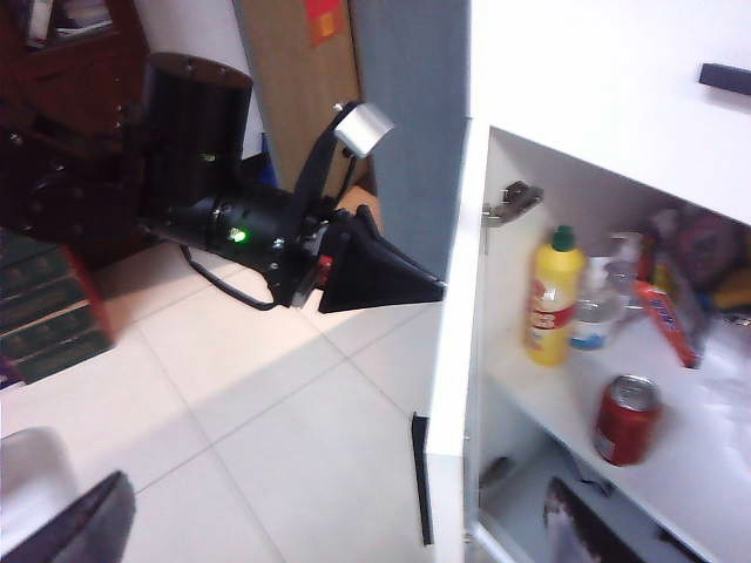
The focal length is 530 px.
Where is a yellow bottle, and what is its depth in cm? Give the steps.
Position in the image: (559, 260)
Edges: (531, 290), (576, 299)
Size in the image = sqrt((576 - 531)^2 + (299 - 290)^2) = 46 px
Real size ≈ 5.9 cm
Depth = focal length * real size / size in the image = 530 * 5.9 / 46 = 68.0 cm
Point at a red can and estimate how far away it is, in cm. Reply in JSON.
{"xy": [629, 407], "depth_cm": 61.0}
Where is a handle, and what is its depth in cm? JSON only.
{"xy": [731, 79], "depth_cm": 33.1}
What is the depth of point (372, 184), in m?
2.239
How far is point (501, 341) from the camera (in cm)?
78.9
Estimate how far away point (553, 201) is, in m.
0.682
